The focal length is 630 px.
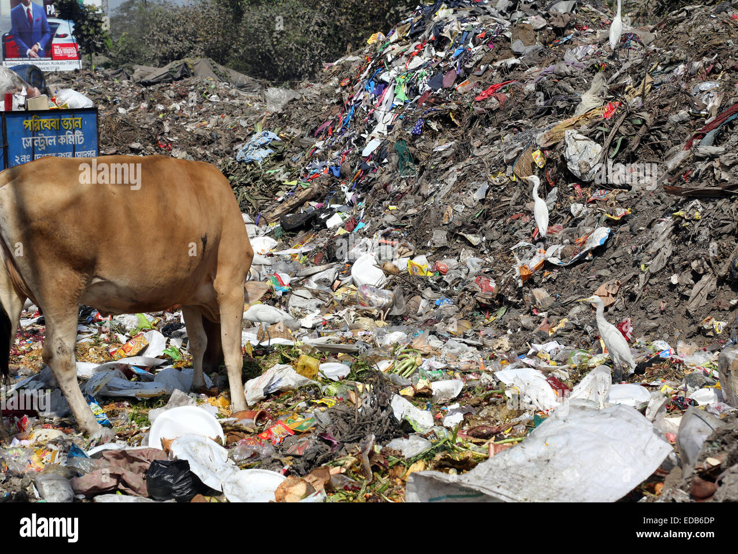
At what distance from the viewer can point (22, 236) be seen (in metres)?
3.93

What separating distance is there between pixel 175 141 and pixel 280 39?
1374cm

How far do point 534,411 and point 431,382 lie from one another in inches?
35.1

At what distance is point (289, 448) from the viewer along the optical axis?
401 cm

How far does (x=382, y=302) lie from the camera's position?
7.09m

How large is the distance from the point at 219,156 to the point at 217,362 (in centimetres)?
1059

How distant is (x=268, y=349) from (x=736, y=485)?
423 cm

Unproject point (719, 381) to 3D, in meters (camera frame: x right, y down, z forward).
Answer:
(2.62, 0.78, 4.70)

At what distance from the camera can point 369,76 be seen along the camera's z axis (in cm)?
1370

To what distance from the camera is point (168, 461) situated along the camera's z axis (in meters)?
3.54

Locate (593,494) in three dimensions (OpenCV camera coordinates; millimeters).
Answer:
(1047, 1014, 2933)

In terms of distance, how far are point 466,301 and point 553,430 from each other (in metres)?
4.01

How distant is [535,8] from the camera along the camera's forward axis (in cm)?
1289

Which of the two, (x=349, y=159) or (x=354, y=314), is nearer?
(x=354, y=314)

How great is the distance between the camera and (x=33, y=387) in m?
5.08

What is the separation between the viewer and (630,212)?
7.23 m

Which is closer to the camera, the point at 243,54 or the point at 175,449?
the point at 175,449

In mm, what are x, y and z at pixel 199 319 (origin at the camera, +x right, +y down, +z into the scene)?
(-1400, 348, 5183)

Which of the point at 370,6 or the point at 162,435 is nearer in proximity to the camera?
the point at 162,435

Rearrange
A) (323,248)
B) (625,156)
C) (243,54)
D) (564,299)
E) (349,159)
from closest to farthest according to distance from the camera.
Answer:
(564,299) < (625,156) < (323,248) < (349,159) < (243,54)

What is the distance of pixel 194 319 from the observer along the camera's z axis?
516 centimetres

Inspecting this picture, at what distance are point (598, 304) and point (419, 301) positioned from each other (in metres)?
2.47

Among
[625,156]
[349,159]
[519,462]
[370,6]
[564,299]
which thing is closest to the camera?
[519,462]
